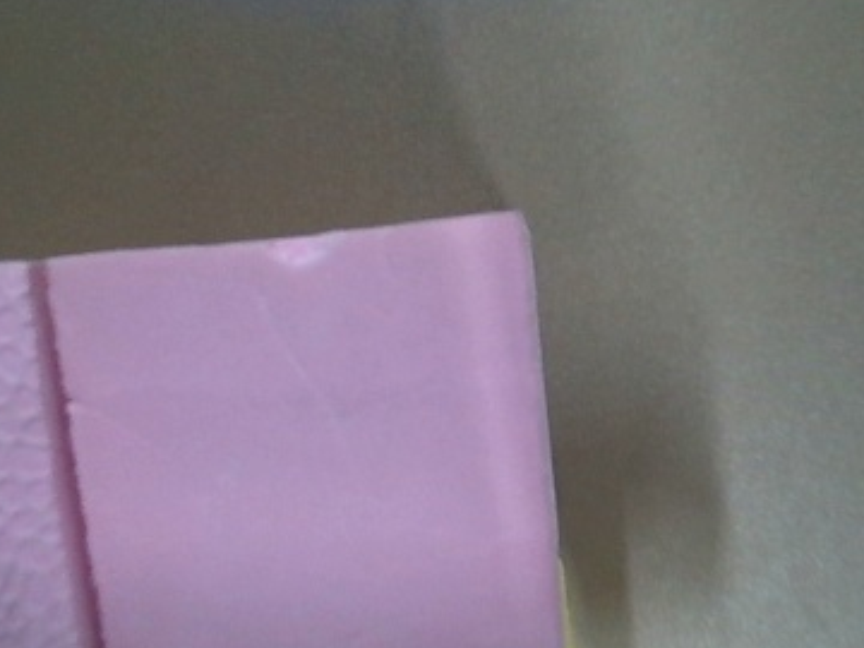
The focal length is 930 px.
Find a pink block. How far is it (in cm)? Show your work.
Location: (308, 418)
Endpoints: (81, 485), (544, 438)
Span in pixels = √((544 - 81)² + (485 - 438)²) = 465 px
True span ≈ 6.1 cm
Depth = focal length × true span / span in pixels = 930 × 6.1 / 465 = 12.2 cm
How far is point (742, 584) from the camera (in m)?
0.180
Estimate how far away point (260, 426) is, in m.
0.120
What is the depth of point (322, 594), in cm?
12.2
